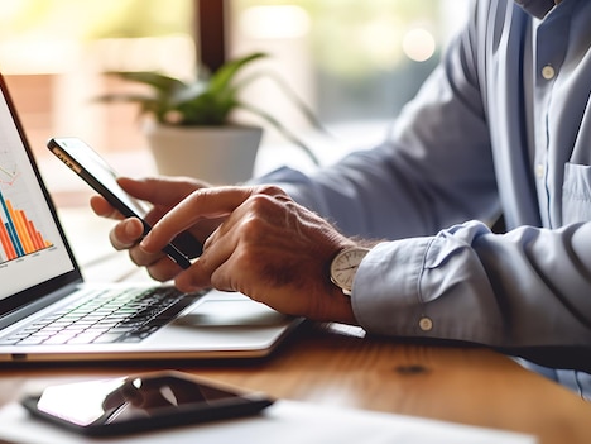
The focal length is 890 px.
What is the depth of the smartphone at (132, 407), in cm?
56.2
